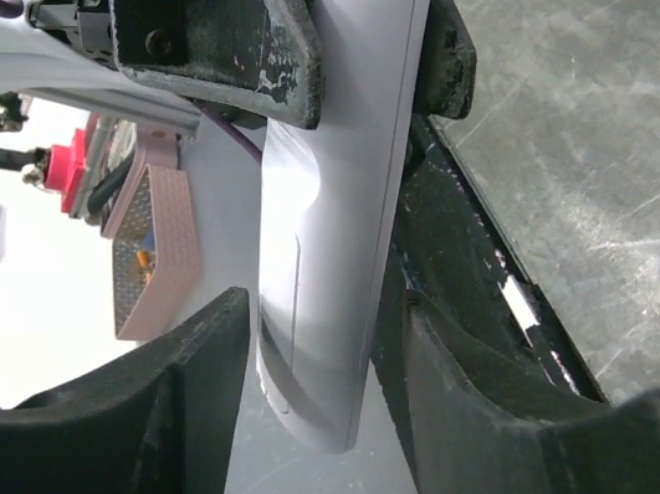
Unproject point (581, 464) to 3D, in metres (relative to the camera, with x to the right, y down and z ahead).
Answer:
(0.020, 0.017, 0.042)

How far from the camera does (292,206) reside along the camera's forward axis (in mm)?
117

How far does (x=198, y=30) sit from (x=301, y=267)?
6.1cm

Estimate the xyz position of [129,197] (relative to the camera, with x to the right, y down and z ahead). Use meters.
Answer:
(-0.277, -0.068, 0.751)

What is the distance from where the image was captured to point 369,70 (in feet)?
0.30

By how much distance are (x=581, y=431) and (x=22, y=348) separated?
2.76m

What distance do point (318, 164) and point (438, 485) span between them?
62 mm

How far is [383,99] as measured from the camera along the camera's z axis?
0.10 meters

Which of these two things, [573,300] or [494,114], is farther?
[494,114]

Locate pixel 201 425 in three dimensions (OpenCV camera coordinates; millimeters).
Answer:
(-24, 33, 101)

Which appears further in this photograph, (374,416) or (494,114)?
(374,416)

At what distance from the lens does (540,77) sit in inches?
11.10

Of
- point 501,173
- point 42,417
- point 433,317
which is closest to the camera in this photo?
point 42,417

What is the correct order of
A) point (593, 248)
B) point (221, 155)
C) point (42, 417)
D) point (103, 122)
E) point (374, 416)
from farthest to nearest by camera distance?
point (103, 122) > point (221, 155) > point (374, 416) > point (593, 248) > point (42, 417)

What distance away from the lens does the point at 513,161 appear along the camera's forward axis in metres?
0.29

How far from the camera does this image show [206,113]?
0.36 metres

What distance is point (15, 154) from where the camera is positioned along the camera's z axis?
1.24 m

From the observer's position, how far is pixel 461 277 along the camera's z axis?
0.31m

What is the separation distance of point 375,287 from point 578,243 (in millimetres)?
168

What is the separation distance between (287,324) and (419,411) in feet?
0.12

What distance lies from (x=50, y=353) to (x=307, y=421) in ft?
8.51

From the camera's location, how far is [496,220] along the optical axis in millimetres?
293

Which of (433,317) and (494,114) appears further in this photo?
(494,114)
